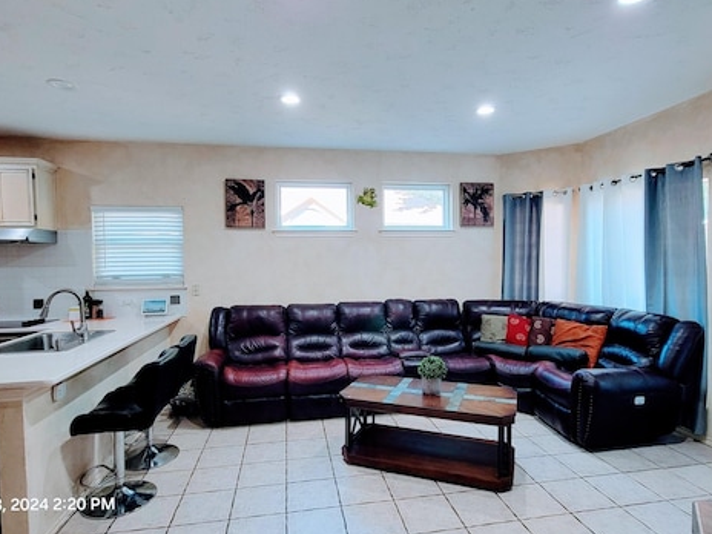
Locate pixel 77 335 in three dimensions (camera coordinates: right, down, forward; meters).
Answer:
(-2.21, 0.54, 3.25)

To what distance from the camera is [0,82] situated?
284 centimetres

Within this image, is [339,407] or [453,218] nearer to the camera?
[339,407]

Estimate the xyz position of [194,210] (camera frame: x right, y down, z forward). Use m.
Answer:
(-1.77, -0.61, 4.45)

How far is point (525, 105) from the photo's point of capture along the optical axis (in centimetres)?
333

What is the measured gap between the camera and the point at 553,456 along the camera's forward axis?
3.01 metres

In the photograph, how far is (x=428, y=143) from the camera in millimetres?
4462

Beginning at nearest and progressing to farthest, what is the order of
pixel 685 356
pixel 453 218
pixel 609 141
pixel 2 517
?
pixel 2 517
pixel 685 356
pixel 609 141
pixel 453 218

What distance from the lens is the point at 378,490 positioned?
102 inches

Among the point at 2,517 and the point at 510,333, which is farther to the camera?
the point at 510,333

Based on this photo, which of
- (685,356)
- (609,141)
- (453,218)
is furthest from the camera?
(453,218)

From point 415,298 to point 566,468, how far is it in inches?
95.6

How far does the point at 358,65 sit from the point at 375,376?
7.94ft

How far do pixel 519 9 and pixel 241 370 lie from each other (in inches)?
135

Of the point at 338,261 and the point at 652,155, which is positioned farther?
the point at 338,261

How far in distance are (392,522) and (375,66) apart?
109 inches

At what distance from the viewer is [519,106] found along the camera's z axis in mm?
3363

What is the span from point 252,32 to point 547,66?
1883mm

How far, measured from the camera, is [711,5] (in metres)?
2.00

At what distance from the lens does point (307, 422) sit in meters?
3.70

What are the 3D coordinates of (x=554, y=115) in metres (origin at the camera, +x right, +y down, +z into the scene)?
(1.79, -1.36, 3.59)

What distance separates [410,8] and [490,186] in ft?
10.7

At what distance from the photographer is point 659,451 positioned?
10.0ft
